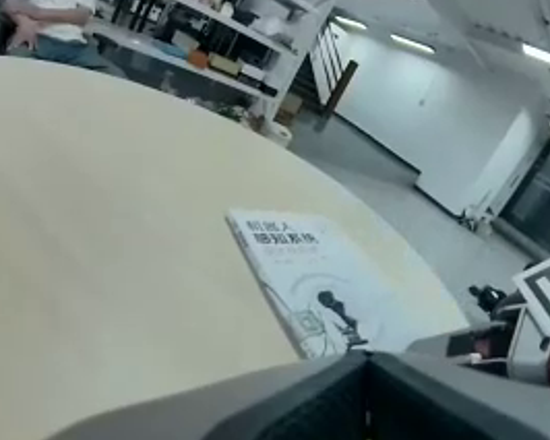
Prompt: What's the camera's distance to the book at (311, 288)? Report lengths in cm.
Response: about 34.1 centimetres

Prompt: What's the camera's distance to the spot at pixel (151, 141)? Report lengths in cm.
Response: about 51.8 centimetres

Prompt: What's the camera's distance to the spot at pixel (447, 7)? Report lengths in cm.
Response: about 308.4 centimetres

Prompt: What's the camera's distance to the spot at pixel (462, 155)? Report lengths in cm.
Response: about 423.1 centimetres

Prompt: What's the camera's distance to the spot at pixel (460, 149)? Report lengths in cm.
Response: about 425.1 centimetres

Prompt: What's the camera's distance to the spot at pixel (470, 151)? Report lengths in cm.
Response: about 412.4 centimetres

